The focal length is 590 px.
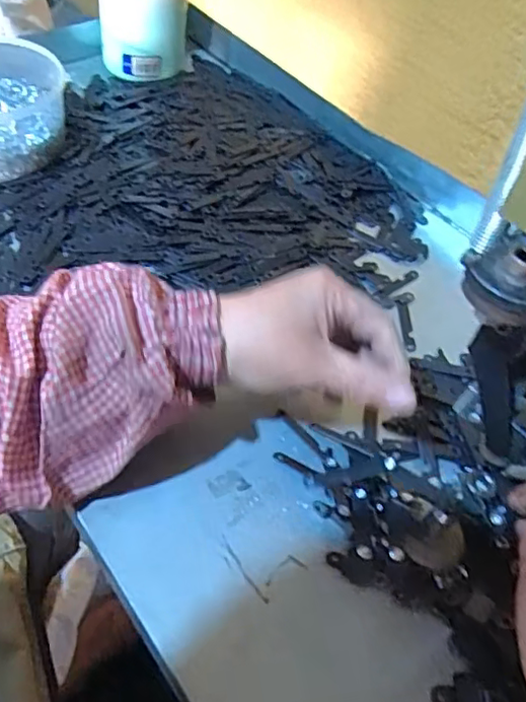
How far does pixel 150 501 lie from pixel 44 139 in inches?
13.65

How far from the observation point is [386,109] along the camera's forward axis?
1539 millimetres

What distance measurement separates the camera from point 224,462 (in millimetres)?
368

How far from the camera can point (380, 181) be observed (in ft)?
1.83

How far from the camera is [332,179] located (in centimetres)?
54.5

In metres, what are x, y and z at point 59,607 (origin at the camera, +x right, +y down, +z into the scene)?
(-0.197, 0.245, 0.572)

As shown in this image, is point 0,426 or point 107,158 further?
point 107,158

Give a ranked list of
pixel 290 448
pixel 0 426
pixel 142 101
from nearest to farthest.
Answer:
pixel 0 426 → pixel 290 448 → pixel 142 101

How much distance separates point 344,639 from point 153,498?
0.411 ft

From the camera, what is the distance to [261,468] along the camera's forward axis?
371mm

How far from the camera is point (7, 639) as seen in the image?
49.0 cm

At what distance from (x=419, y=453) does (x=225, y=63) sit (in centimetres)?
50.6

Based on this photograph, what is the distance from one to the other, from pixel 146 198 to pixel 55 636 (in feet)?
1.35

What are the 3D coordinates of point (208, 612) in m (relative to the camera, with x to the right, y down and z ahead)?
(-0.029, 0.135, 0.316)

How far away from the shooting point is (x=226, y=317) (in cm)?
31.8

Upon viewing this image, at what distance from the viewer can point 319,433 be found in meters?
0.39

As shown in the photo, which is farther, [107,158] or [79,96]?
[79,96]

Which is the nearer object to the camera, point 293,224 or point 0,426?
point 0,426

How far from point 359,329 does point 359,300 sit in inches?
0.63

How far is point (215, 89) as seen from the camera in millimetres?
622

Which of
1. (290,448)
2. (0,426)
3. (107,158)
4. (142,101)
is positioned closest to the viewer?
(0,426)

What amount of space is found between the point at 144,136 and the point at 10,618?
445 mm

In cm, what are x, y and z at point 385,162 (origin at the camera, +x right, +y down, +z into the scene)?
(11.7, -18.1, 57.3)
